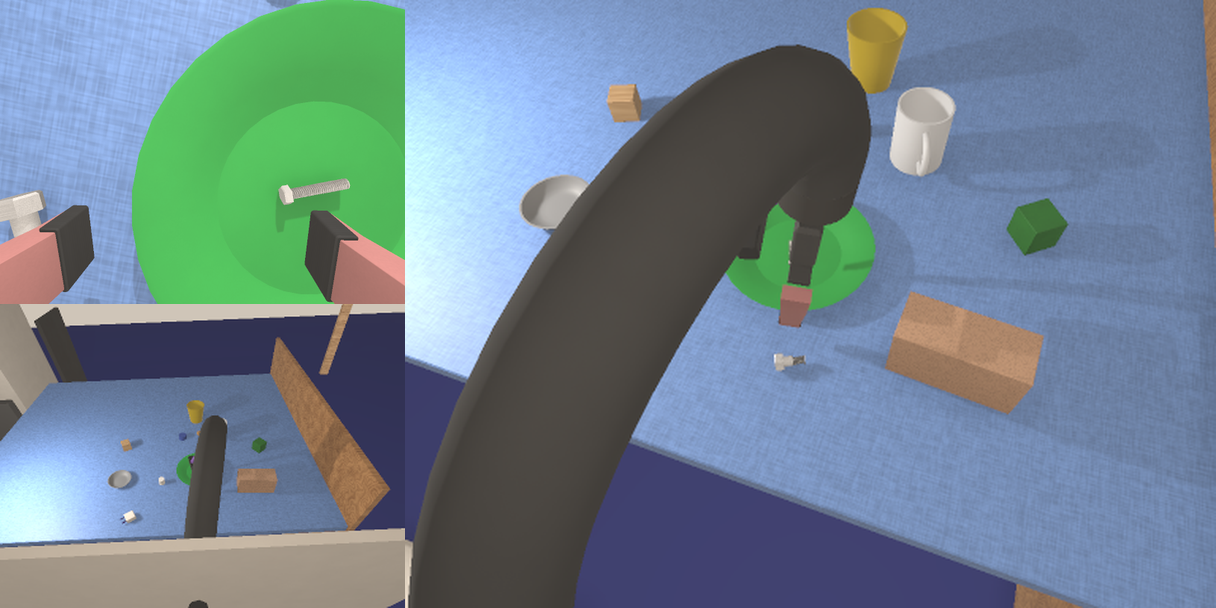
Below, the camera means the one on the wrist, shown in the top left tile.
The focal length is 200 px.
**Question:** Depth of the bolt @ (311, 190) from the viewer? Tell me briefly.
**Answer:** Looks like 10.9 centimeters.

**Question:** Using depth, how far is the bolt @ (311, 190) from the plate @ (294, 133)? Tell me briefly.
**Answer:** Just about 3.2 centimeters.

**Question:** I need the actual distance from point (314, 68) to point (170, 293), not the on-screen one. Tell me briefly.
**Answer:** Somewhere around 13.6 centimeters.

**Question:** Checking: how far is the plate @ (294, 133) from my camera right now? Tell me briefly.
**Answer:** About 11.4 centimeters.

